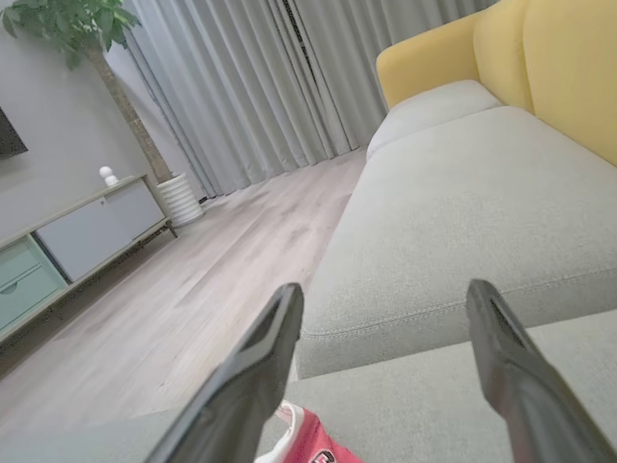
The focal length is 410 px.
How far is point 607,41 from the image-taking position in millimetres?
619

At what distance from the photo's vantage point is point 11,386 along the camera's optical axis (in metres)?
1.786

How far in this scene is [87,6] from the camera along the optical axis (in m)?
2.935

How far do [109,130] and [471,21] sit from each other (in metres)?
2.580

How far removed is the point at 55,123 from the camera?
286.7cm

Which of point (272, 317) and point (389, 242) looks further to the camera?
point (389, 242)

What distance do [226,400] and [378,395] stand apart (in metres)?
0.293

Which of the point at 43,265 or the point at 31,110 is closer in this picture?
the point at 43,265

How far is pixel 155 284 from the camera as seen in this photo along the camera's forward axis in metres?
2.286

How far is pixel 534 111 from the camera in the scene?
51.29 inches

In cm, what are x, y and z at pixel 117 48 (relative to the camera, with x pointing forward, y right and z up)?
(360.0, -149.0, 144.9)

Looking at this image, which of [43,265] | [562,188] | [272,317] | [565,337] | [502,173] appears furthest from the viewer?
[43,265]

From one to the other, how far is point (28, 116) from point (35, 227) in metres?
0.893

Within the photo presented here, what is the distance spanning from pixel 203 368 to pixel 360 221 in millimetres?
776

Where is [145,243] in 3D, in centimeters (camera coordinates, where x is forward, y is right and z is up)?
(330.7, -120.6, -10.2)

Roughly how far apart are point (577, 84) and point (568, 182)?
0.369 m

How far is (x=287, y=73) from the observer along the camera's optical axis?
3.490 metres

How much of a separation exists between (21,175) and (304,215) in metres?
1.597

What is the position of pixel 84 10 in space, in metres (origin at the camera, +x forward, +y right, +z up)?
(2.937, -1.422, 1.416)

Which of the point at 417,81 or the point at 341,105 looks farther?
the point at 341,105

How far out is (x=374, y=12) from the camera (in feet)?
10.360

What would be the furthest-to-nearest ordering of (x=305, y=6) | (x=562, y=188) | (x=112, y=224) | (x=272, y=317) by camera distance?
(x=305, y=6), (x=112, y=224), (x=562, y=188), (x=272, y=317)

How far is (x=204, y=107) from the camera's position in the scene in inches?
148.02
